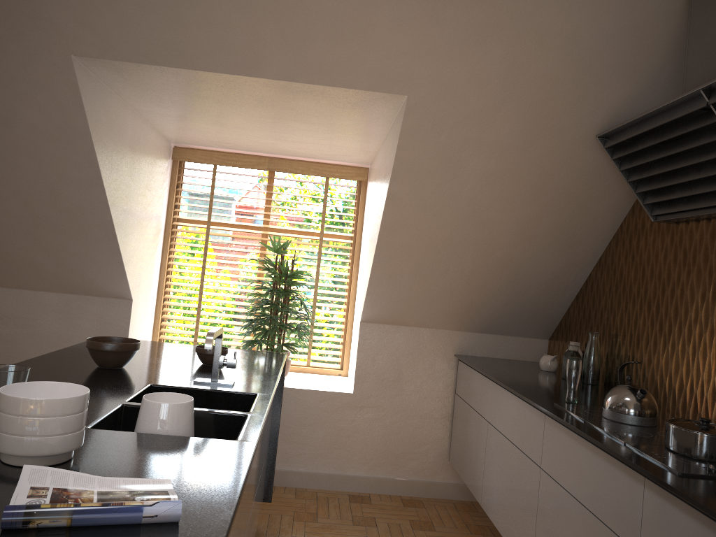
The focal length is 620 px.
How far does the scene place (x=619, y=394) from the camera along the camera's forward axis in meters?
2.33

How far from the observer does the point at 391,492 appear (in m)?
3.97

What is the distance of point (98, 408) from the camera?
183cm

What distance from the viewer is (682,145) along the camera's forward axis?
92.9 inches

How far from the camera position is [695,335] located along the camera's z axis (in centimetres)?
255

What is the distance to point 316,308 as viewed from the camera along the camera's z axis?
467 centimetres

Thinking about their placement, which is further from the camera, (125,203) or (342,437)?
(342,437)

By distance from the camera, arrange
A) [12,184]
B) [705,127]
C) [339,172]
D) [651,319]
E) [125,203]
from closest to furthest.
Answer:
[705,127] < [651,319] < [12,184] < [125,203] < [339,172]

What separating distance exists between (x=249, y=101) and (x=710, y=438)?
240 cm

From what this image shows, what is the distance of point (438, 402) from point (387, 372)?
0.39 meters

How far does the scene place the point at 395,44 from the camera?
2.55m

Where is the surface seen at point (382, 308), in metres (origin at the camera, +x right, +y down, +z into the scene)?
(0.15, 0.42, 3.91)

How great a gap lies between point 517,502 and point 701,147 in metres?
1.72

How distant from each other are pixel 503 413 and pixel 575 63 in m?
1.65

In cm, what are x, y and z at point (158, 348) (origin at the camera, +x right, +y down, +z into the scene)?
(-100, 53, 310)

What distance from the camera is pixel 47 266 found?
3701 millimetres

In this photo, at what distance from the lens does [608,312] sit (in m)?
3.32

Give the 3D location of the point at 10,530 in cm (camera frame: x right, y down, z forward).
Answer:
(-57, 47, 101)

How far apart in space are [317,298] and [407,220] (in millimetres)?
1453

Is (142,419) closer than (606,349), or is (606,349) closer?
(142,419)

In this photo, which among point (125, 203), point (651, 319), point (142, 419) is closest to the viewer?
point (142, 419)

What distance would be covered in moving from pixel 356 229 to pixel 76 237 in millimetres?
1978

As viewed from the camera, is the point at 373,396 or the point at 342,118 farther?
the point at 373,396
